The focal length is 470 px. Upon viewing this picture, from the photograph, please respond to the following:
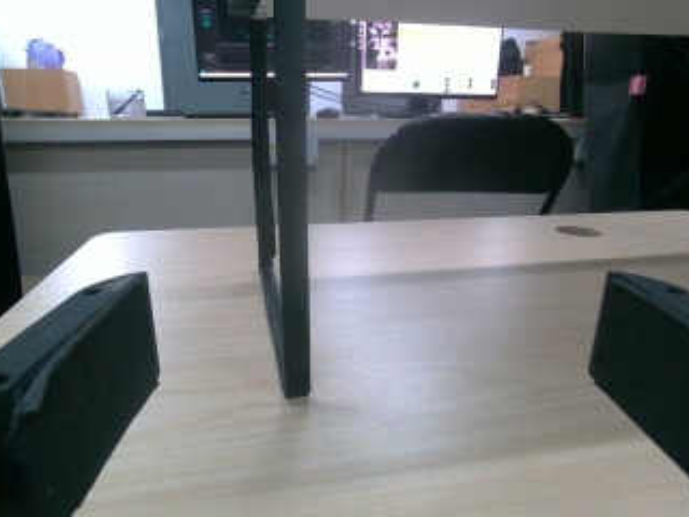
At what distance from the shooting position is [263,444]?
197mm

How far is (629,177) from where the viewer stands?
1.435 m

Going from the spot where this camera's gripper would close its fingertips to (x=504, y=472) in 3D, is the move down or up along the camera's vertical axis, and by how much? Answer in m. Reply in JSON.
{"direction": "down", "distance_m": 0.077}

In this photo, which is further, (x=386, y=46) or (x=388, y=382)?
(x=386, y=46)

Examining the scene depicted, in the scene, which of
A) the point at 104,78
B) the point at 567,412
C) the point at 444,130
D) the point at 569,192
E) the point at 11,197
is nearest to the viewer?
the point at 567,412

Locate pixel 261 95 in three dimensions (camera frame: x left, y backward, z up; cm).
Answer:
(6.6, -36.7, 12.9)

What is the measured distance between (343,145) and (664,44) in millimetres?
971

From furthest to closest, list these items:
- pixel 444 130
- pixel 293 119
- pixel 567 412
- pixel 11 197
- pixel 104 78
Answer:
pixel 104 78, pixel 11 197, pixel 444 130, pixel 567 412, pixel 293 119

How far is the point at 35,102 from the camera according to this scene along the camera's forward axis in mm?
3755

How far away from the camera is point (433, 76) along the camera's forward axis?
1.854 m

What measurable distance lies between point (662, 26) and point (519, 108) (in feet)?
6.262

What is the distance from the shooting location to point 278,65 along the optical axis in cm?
18.4

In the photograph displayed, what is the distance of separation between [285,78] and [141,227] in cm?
146.6

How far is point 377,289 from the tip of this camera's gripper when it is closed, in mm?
256

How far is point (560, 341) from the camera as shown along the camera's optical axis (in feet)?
0.961

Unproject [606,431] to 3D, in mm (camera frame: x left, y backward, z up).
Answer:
(-116, -211, -77)

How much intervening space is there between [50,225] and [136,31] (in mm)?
3315

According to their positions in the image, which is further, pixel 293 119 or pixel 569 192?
pixel 569 192

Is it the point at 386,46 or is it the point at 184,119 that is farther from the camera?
the point at 386,46

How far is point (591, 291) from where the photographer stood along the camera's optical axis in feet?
1.222

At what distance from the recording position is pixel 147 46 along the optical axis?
405.8 centimetres

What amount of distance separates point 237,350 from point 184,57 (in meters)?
4.491

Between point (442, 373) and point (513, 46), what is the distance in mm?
4727

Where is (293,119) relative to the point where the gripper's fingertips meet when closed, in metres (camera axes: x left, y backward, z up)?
(0.026, -0.075, 0.064)

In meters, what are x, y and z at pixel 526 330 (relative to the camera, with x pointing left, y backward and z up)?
(-0.117, -0.305, -0.047)

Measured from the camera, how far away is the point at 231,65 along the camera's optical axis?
1744 millimetres

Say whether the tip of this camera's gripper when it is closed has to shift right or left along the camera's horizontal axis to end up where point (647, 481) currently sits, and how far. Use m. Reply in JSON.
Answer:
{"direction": "right", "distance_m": 0.111}
